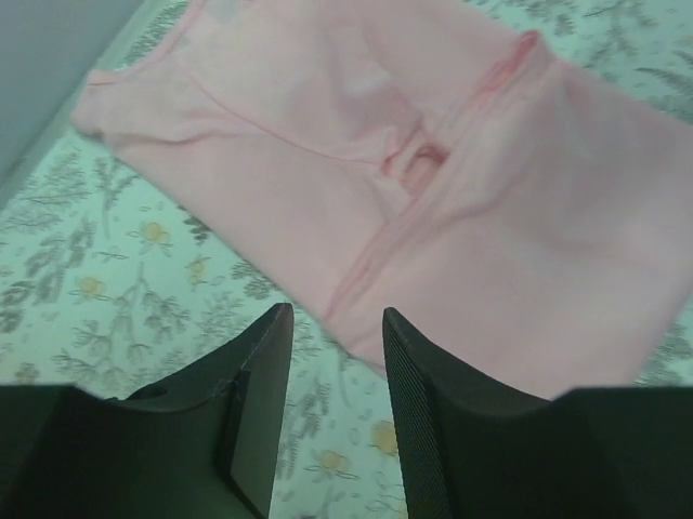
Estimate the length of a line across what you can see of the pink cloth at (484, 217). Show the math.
Physical size: about 39.1 cm
Edges: (177, 28), (665, 329)
Apparent size = sqrt((665 - 177)^2 + (329 - 28)^2) = 573 px
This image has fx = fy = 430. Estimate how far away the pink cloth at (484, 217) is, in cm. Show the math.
Distance = focal length * physical size / apparent size = 430 * 39.1 / 573 = 29.3 cm
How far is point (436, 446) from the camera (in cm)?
6.4
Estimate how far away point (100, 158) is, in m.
0.31
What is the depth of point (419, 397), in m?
0.08
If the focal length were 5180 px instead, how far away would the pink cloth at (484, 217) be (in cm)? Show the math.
Distance = focal length * physical size / apparent size = 5180 * 39.1 / 573 = 353.5 cm
